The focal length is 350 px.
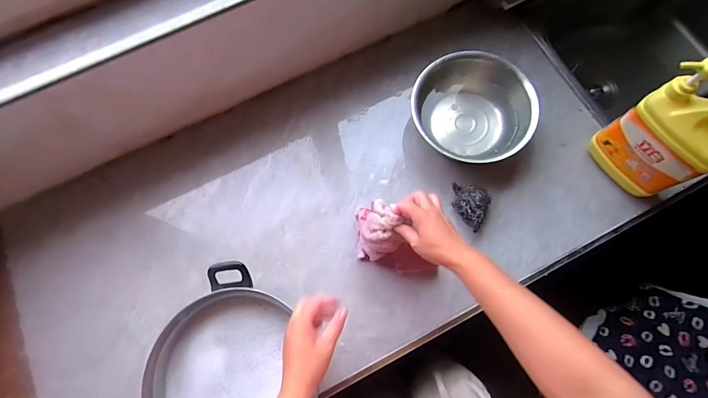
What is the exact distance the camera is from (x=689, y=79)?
1.672 feet

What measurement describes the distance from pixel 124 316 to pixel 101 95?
41.9 cm

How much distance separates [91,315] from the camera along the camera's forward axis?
0.656m

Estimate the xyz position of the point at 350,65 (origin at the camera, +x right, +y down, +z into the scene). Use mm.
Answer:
(-9, -312, 817)

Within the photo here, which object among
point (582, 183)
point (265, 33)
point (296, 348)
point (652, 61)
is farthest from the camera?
point (652, 61)

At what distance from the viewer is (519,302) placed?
386 mm

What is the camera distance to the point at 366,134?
75.0cm

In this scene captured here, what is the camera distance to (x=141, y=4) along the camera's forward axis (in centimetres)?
54.9

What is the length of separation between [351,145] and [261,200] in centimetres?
21.9

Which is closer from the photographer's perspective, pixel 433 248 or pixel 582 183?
pixel 433 248

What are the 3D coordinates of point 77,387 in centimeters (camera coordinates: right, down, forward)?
(-48.8, 33.3, 62.0)

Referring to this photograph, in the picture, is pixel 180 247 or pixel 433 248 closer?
pixel 433 248

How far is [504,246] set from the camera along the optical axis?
0.679m

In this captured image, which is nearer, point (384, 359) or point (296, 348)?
point (296, 348)

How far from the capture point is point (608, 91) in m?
0.965

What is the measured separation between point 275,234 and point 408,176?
0.947 ft

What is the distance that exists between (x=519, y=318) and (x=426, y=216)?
170 mm

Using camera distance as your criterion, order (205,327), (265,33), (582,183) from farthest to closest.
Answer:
1. (265,33)
2. (582,183)
3. (205,327)

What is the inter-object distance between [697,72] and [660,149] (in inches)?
4.85

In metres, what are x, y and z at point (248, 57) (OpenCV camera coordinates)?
(-0.233, -0.312, 0.773)

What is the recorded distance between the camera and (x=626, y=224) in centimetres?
67.9

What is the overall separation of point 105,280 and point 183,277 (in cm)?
15.8

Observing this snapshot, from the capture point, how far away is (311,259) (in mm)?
674
